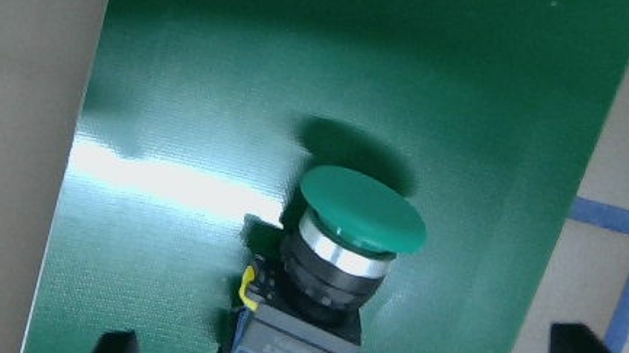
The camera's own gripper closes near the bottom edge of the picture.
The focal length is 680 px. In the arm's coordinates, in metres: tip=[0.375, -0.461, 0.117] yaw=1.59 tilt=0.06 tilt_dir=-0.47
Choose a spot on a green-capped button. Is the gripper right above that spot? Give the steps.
Green-capped button: pixel (362, 211)
Going straight down, the gripper lands at: (334, 296)
Error right in the image ≈ 0.008 m
Error up in the image ≈ 0.023 m
Image right, in the arm's axes = (cos(yaw), sin(yaw)) = (cos(1.59), sin(1.59)) = (-0.019, 1.000)
Image up, in the arm's axes = (-sin(yaw), cos(yaw)) = (-1.000, -0.019)
Move = error right * image right + error up * image up = 0.008 * (-0.019, 1.000) + 0.023 * (-1.000, -0.019) = (-0.023, 0.008) m
New position = tip + move = (0.375, -0.461) + (-0.023, 0.008) = (0.352, -0.453) m
Length of the move = sqrt((-0.023)^2 + 0.008^2) = 0.024 m
Lined up (within 0.02 m)? 0.024 >= 0.02, so no
